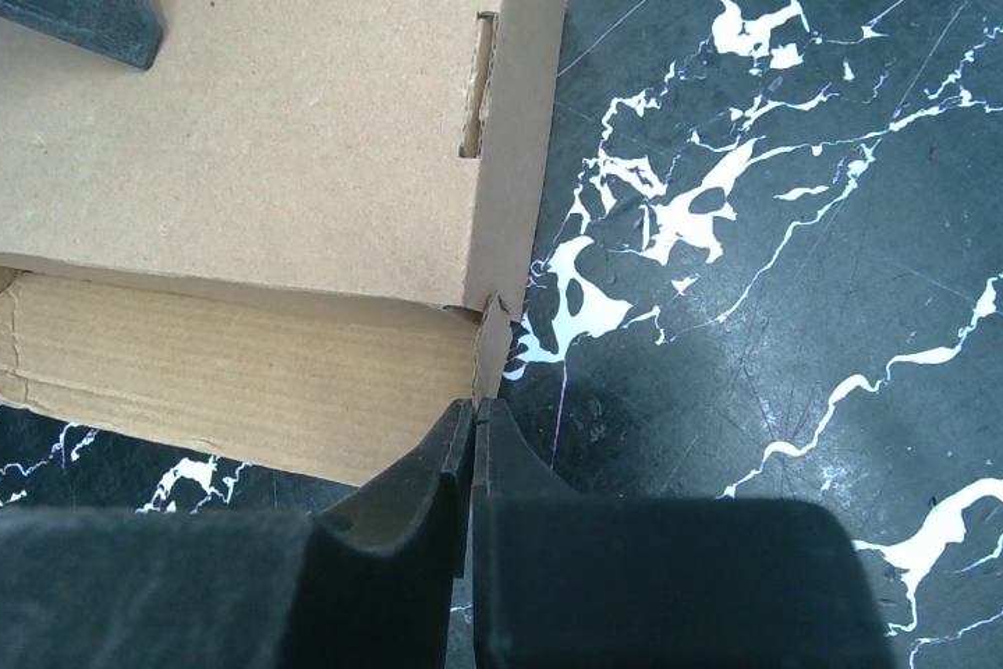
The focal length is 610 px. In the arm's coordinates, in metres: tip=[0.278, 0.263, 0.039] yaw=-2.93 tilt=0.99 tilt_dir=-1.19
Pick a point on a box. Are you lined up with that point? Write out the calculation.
Box: pixel (223, 229)
Spot straight below the gripper: (496, 410)
Error right in the image ≈ -0.048 m
Error up in the image ≈ 0.042 m
Image right, in the arm's axes = (cos(yaw), sin(yaw)) = (cos(-2.93), sin(-2.93)) = (-0.978, -0.210)
Image up, in the arm's axes = (-sin(yaw), cos(yaw)) = (0.210, -0.978)
Move = error right × image right + error up × image up = -0.048 × (-0.978, -0.210) + 0.042 × (0.210, -0.978) = (0.056, -0.031) m
Target = tip + move = (0.278, 0.263) + (0.056, -0.031) = (0.334, 0.232) m
Length of the move = √(0.056² + (-0.031)²) = 0.064 m
Lined up (within 0.02 m)? 0.064 ≥ 0.02, so no
